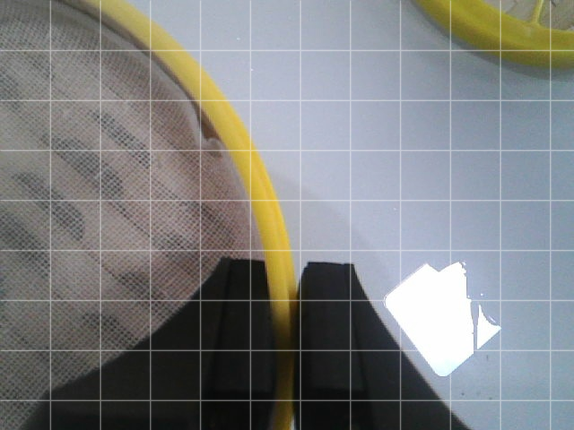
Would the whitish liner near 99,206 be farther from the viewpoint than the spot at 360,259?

Nope

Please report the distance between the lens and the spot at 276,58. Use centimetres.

25.6 centimeters

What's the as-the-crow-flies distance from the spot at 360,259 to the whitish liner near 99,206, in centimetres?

14.5 centimeters

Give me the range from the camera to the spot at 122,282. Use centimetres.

13.8 centimeters

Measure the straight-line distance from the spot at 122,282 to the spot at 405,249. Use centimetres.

15.9 centimeters

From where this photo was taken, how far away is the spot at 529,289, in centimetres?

24.7 centimeters

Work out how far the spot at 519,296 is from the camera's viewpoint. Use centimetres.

24.6 centimeters

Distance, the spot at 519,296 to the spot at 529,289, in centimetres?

0.7 centimeters

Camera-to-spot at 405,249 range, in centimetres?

24.5 centimeters

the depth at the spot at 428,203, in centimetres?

25.0 centimeters

